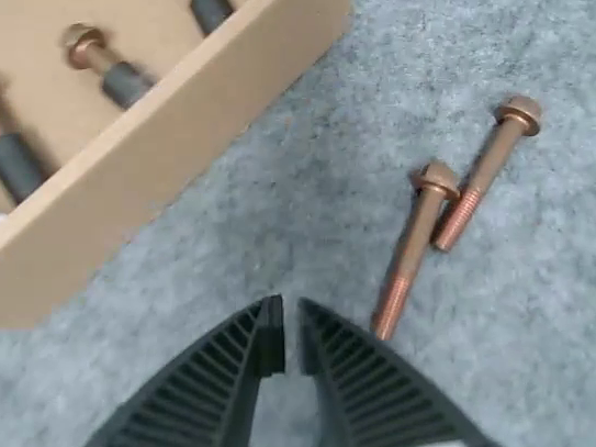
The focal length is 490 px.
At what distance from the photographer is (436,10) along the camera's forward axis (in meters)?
0.24

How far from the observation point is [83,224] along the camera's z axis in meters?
0.17

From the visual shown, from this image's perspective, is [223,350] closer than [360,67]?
Yes

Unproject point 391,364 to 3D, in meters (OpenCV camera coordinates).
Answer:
(0.018, 0.027, 0.095)

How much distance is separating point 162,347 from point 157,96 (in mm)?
102

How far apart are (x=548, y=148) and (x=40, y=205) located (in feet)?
0.67

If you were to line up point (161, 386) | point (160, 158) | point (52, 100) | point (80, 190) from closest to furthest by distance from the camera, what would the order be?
point (161, 386) → point (80, 190) → point (160, 158) → point (52, 100)

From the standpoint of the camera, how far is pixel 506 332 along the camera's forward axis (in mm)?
203

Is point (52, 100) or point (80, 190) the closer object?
point (80, 190)

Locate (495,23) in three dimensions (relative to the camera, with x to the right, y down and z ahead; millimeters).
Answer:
(94, -95, 235)

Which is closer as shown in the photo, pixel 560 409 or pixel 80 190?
pixel 80 190

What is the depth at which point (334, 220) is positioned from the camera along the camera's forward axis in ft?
0.70

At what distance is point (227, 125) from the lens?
0.675ft

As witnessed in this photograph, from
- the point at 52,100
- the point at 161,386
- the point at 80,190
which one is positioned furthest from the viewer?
the point at 52,100

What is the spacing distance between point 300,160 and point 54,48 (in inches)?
4.90

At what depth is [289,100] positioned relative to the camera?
22.8 centimetres

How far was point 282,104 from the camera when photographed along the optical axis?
22.7 centimetres

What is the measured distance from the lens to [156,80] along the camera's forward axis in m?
0.23

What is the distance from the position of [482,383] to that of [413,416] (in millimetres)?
133

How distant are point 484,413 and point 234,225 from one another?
5.03 inches

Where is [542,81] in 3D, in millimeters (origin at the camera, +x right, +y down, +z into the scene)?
(114, -66, 228)

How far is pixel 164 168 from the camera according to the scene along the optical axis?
0.622 feet
